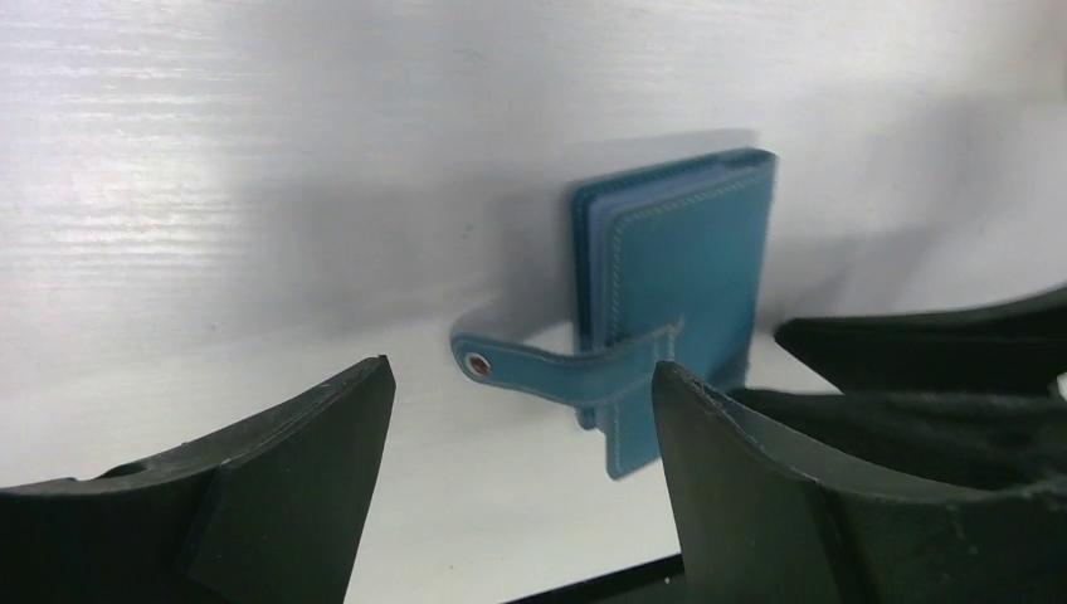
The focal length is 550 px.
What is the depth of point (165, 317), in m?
0.151
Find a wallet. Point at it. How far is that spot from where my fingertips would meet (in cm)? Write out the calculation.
Where the fingertips would meet: at (523, 368), depth ~ 14.9 cm
Wallet: at (686, 269), depth ~ 17.4 cm
Ahead = object depth - fingertip depth = 17.4 - 14.9 = 2.5 cm
Right of the fingertips ~ 5.1 cm
Down from the fingertips ~ -2.9 cm
Total distance = sqrt(ahead**2 + right**2 + down**2) = sqrt(2.5**2 + 5.1**2 + (-2.9)**2) = 6.4 cm
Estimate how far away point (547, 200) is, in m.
0.174
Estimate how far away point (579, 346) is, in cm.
20.4
